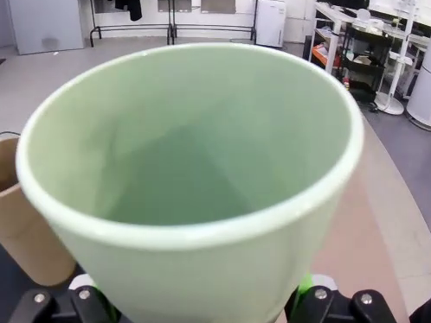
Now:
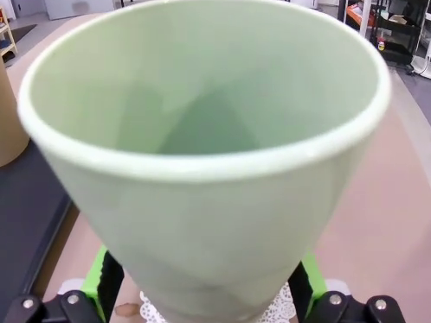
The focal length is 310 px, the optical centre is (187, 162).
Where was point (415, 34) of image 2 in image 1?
[379, 72]
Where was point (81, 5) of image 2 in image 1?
[51, 41]
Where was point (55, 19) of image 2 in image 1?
[25, 54]
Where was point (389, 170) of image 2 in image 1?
[367, 270]
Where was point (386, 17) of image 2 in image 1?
[351, 58]
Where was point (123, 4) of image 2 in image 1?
[92, 41]
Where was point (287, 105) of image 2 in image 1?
hidden
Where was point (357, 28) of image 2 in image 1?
[324, 69]
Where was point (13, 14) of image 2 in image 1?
out of view
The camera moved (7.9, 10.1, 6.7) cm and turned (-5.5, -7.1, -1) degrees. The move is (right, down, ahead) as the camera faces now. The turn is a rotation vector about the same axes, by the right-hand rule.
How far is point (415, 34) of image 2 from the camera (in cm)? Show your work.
In image 1: (379, 72)
Lens distortion: too large to triangulate
Depth by eye ≈ 186.2 cm
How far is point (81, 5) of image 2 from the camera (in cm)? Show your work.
In image 1: (51, 41)
Lens distortion: too large to triangulate
Depth by eye ≈ 355.2 cm
